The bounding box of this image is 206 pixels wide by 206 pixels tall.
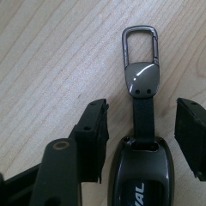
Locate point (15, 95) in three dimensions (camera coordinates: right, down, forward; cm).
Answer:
(-5.7, -0.5, 12.8)

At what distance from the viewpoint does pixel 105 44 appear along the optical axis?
4.58 inches

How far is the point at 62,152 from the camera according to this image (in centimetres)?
6.6

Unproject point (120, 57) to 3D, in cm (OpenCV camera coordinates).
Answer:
(1.1, -2.9, 11.7)

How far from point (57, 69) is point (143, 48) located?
2.19 inches

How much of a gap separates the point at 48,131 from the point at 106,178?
0.051m

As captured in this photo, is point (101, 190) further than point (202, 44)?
Yes

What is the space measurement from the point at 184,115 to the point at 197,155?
0.063ft

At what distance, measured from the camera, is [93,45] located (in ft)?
0.384

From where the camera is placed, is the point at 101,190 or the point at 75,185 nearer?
the point at 75,185

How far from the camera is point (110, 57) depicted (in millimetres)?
117

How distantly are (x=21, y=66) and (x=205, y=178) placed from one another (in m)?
0.120

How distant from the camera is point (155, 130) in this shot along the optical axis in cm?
12.1

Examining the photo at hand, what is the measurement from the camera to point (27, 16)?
0.119 metres

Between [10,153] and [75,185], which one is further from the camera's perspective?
[10,153]

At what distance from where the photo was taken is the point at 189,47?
0.364 ft

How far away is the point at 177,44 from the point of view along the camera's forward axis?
0.111 metres

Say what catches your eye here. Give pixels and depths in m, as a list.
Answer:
- car key fob [141,171]: 0.110 m
